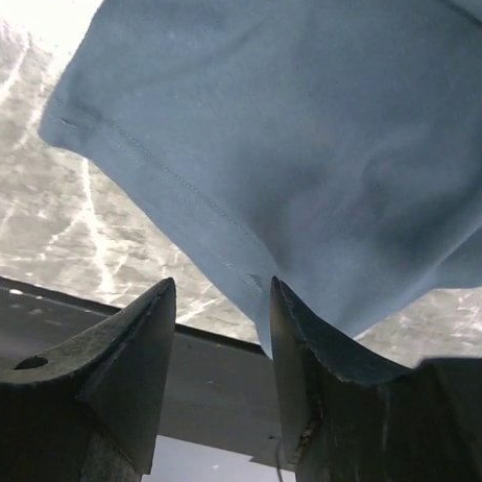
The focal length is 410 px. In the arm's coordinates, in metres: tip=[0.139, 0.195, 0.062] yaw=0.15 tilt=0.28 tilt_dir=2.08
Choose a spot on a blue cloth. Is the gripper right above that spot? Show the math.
Blue cloth: at (354, 146)
Where the gripper would land: (237, 213)
Error right in the picture ≈ 0.048 m
Error up in the picture ≈ 0.034 m
Picture right, in the arm's axes = (cos(yaw), sin(yaw)) = (cos(0.15), sin(0.15)) = (0.989, 0.149)
Picture up, in the arm's axes = (-sin(yaw), cos(yaw)) = (-0.149, 0.989)
Move = error right × picture right + error up × picture up = 0.048 × (0.989, 0.149) + 0.034 × (-0.149, 0.989) = (0.042, 0.041) m
New position = tip + move = (0.139, 0.195) + (0.042, 0.041) = (0.181, 0.236) m
Length of the move = √(0.042² + 0.041²) = 0.059 m
Lined up (within 0.02 m)? 0.059 ≥ 0.02, so no
